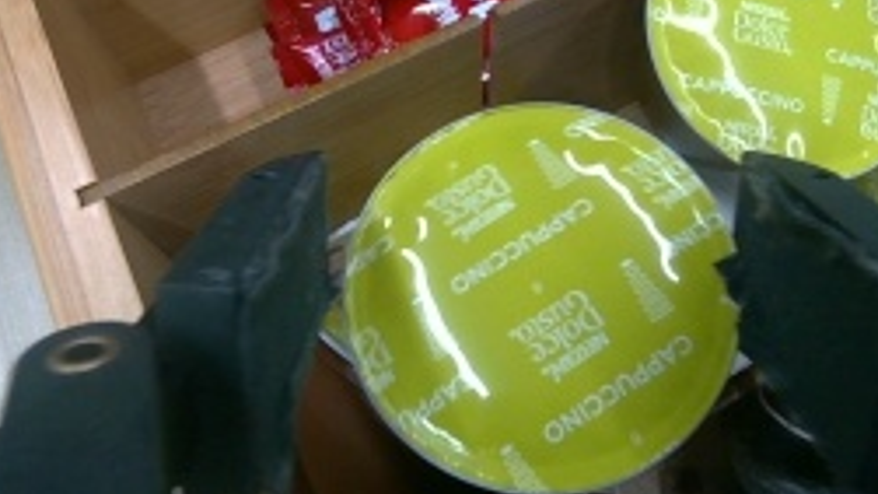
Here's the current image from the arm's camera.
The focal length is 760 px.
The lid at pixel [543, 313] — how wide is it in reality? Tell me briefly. The true width of the lid at pixel [543, 313] is 4.5cm.
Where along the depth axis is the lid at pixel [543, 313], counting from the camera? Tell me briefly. The camera is separated from the lid at pixel [543, 313] by 9.8cm.
